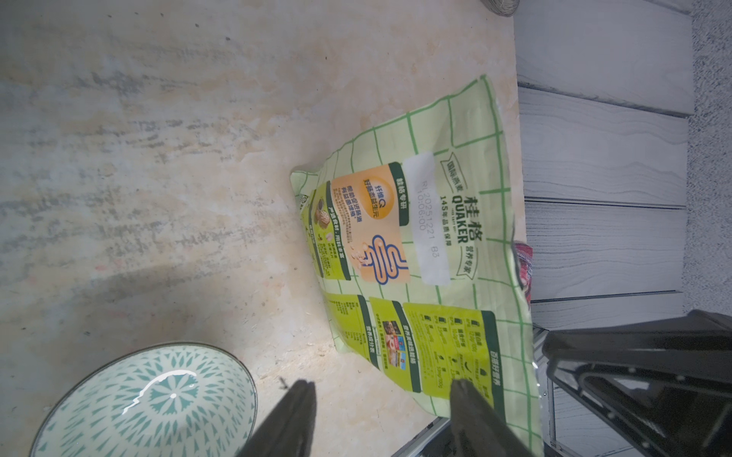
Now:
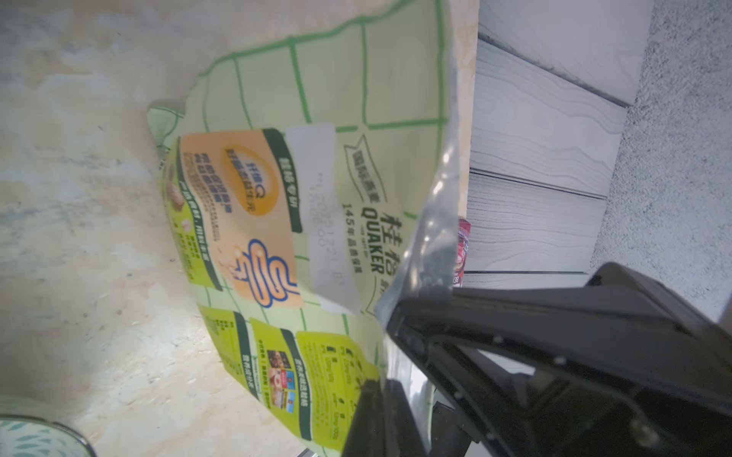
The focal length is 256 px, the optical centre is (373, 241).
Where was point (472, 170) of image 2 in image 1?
[528, 199]
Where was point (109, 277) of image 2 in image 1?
[261, 277]
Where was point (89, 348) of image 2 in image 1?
[246, 328]
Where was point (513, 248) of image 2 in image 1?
[585, 271]
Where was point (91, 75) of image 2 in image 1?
[264, 151]
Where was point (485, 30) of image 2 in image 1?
[525, 79]
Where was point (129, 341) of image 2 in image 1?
[267, 327]
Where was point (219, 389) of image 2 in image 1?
[319, 381]
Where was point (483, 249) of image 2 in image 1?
[550, 275]
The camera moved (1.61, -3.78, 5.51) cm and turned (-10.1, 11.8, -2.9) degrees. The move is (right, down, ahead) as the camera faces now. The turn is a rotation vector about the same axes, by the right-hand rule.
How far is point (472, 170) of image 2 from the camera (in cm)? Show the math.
Match in image 1: (528, 199)
Lens distortion: small
Without the rotation = (528, 199) rotated by (10.1, -11.8, 2.9) degrees = (470, 164)
Parallax in y = 164 - 170 = -6 px, too small to triangulate
Depth by eye ≈ 51.8 cm
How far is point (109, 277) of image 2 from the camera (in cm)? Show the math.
Match in image 1: (261, 277)
Lens distortion: small
Without the rotation = (261, 277) rotated by (10.1, -11.8, 2.9) degrees = (191, 225)
Parallax in x = 191 - 109 = 82 px
Pixels from centre = 191 - 373 = -182 px
Depth = (focal length * move right - pixels from centre * move ahead) / parallax = (256 * 1.61 - (-182) * 5.51) / 82 = (412.16 - (-1002.82)) / 82 = 1414.98 / 82 = 17.3 cm
